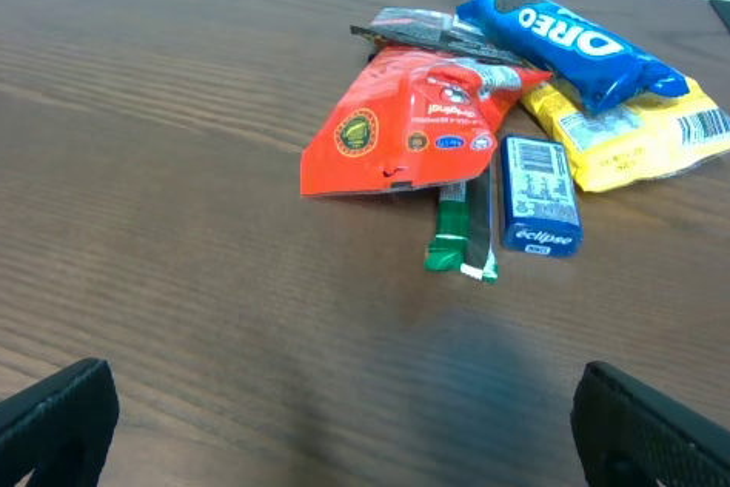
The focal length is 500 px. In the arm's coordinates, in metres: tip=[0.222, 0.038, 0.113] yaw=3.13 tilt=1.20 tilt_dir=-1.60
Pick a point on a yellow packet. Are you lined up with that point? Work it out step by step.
Yellow packet: pixel (653, 137)
Spot straight below the gripper: below the picture
Error right in the picture ~ 0.191 m
Error up in the picture ~ 0.195 m
Picture right, in the arm's axes = (cos(yaw), sin(yaw)) = (cos(3.13), sin(3.13)) = (-1.000, 0.012)
Picture up, in the arm's axes = (-sin(yaw), cos(yaw)) = (-0.012, -1.000)
Move = error right * picture right + error up * picture up = 0.191 * (-1.000, 0.012) + 0.195 * (-0.012, -1.000) = (-0.193, -0.193) m
Goal = tip + move = (0.222, 0.038) + (-0.193, -0.193) = (0.029, -0.155) m
Distance to move = sqrt((-0.193)**2 + (-0.193)**2) = 0.273 m
Lined up (within 0.02 m)? 0.273 >= 0.02, so no
